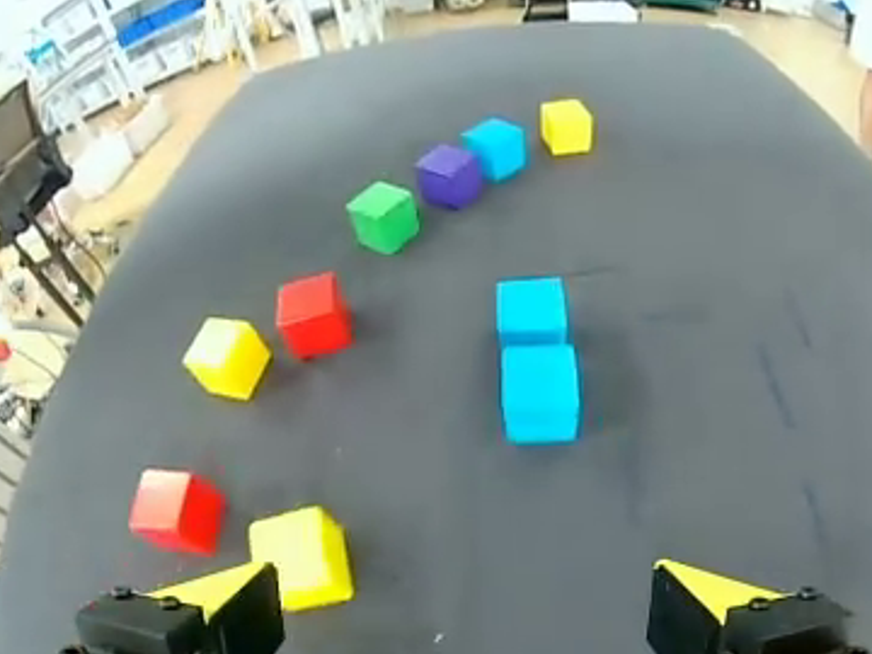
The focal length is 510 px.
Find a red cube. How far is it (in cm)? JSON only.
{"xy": [313, 316], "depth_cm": 24.3}
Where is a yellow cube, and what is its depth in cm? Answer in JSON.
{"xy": [228, 357], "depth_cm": 23.4}
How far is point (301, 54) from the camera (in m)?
2.743
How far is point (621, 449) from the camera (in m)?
0.217
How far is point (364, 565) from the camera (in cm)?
20.0
